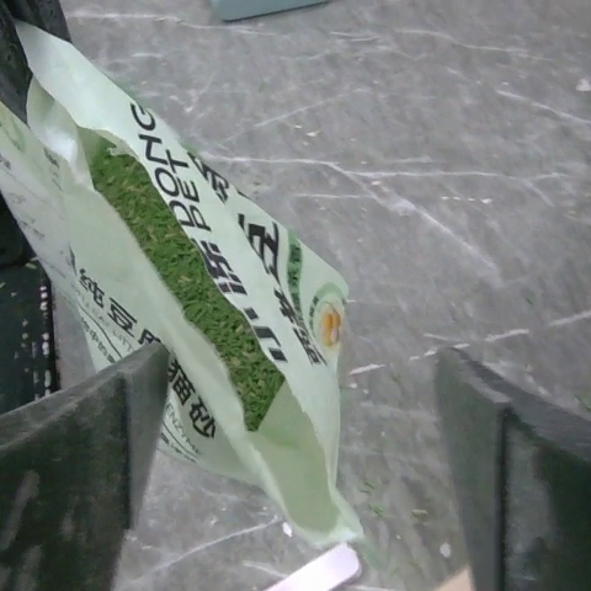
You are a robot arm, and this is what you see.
**what sideways move puts the gripper in line with the bag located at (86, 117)?**
left: 0.048 m

**How far ahead, along the approach direction, is the bag from the gripper fingers?**
0.025 m

